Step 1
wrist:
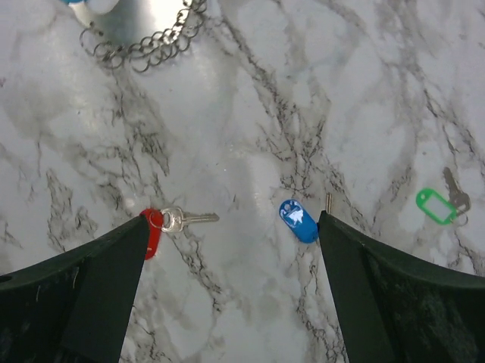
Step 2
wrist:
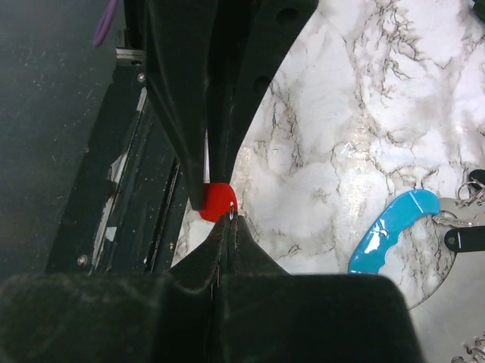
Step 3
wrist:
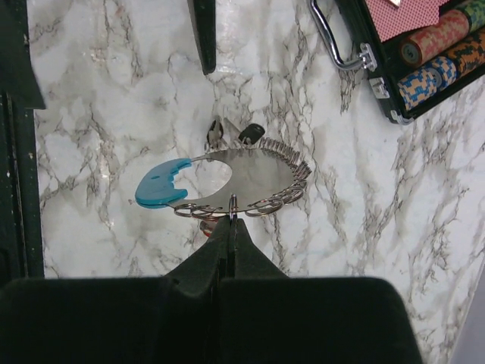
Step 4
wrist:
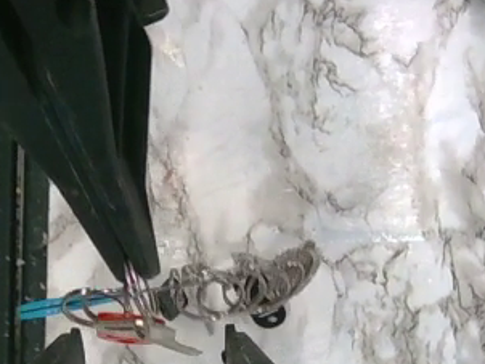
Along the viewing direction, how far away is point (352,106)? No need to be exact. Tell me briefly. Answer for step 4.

The z-distance from the camera to point (352,106) is 43 cm.

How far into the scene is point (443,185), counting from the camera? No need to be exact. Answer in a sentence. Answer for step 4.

The estimated depth of point (443,185) from the camera is 41 cm.

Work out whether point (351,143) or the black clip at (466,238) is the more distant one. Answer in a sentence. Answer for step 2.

In terms of distance to the camera, between point (351,143) and the black clip at (466,238) the larger belongs to point (351,143).

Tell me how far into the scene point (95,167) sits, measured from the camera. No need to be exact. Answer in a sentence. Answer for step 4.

The estimated depth of point (95,167) from the camera is 17 cm.

